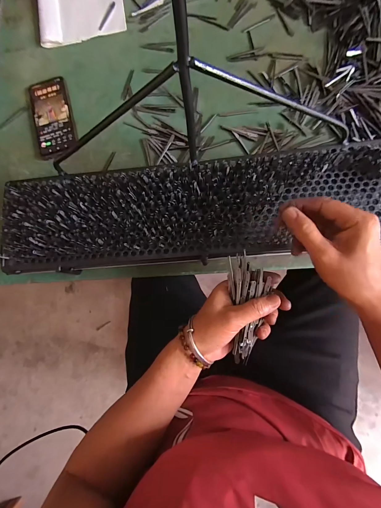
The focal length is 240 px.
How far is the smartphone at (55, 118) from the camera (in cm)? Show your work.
Edges: (45, 80), (60, 155)
Actual size across the line of sight ≈ 14.6 cm
Size in the image = √((60 − 45)² + (155 − 80)²) = 76 px
Distance from the camera = focal length × actual size ÷ size in the image = 240 × 14.6 ÷ 76 = 46.1 cm
